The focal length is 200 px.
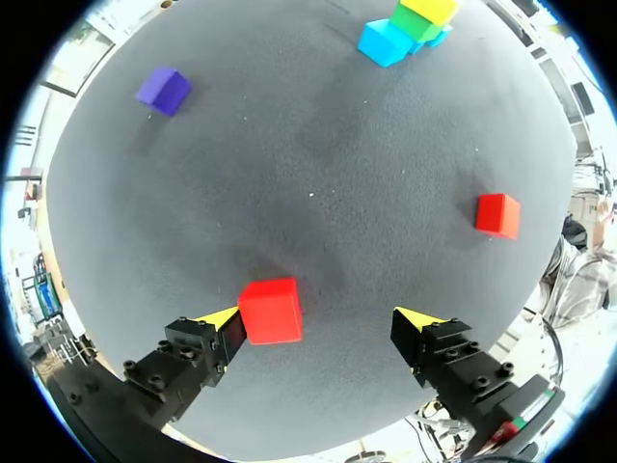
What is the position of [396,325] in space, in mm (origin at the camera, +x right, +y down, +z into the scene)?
(45, 51, 101)

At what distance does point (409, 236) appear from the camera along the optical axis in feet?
0.423

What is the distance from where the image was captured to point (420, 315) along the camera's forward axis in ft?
0.291

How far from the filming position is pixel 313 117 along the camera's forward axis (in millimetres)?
117

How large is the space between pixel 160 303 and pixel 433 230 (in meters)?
0.224

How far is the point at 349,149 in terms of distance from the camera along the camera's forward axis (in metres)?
0.121

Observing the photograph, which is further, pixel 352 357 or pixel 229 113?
pixel 352 357

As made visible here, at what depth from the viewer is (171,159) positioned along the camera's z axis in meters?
0.114

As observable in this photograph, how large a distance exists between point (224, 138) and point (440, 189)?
0.156 meters

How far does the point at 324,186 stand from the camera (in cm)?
12.3

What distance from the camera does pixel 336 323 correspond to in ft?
0.437

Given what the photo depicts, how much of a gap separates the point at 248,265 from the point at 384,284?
0.092 metres

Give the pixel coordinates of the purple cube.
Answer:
[162, 92]

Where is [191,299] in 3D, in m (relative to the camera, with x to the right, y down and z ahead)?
(-0.096, 0.048, 0.127)

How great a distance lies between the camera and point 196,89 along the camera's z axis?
108 mm

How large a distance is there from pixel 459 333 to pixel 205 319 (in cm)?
11.5
